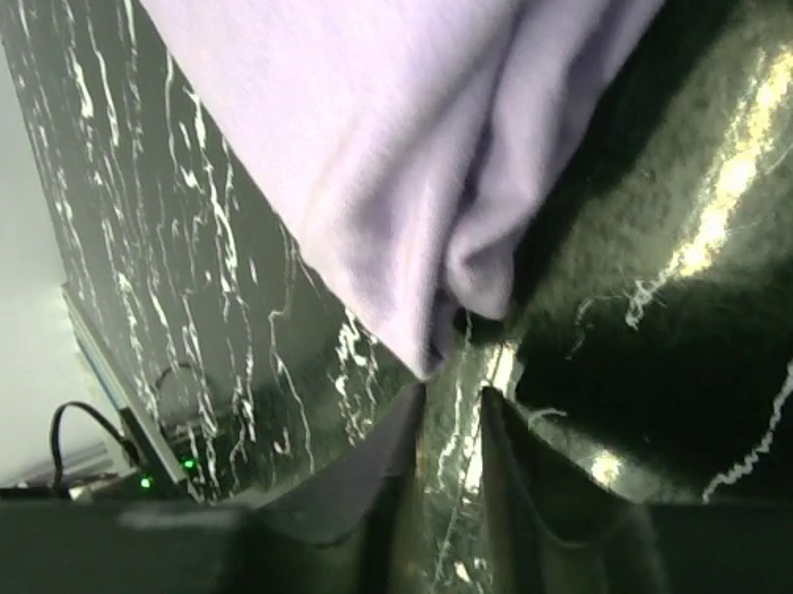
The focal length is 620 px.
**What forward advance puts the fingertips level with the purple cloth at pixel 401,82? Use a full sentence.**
The approach-axis offset between the TCP and the purple cloth at pixel 401,82 is 0.6 inches.

